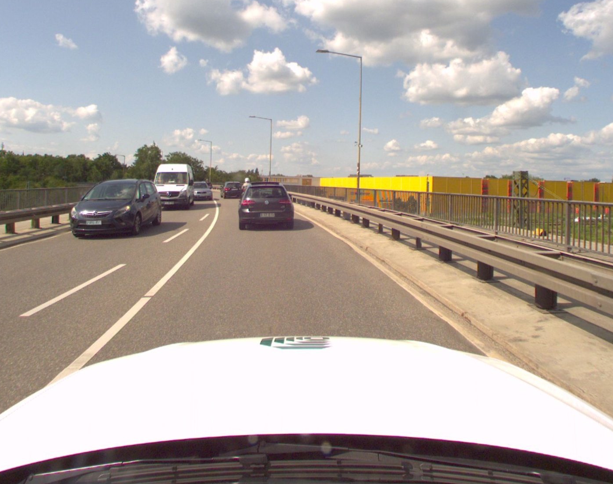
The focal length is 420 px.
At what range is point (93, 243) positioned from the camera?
34.8ft

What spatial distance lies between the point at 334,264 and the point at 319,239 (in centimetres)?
333

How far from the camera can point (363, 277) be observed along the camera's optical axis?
6.64m

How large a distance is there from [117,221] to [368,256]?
7339mm

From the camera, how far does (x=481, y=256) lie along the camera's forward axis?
17.9 ft

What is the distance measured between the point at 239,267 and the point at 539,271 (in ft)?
15.3

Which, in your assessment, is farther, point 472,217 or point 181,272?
point 472,217

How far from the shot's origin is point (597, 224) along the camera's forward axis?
25.4 ft

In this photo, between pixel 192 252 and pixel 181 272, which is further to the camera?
pixel 192 252

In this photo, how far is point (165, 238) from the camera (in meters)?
11.3

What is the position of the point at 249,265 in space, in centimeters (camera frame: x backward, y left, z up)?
(-770, 103, -39)

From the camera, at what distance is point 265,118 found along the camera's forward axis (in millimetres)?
47619

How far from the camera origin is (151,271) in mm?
7283

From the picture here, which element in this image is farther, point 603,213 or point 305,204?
point 305,204

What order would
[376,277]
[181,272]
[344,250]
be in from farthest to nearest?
[344,250] > [181,272] > [376,277]

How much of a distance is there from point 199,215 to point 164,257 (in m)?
10.6

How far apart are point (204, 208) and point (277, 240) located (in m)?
13.5

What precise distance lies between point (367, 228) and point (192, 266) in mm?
5930

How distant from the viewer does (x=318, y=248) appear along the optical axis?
949 centimetres

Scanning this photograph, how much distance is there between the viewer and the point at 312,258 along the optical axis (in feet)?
26.9

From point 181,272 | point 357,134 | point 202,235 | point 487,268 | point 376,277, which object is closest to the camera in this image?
point 487,268

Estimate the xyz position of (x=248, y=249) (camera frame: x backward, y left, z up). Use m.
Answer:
(-9.36, 1.29, -0.15)

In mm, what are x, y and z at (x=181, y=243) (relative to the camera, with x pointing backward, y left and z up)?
(-10387, 3070, -23)
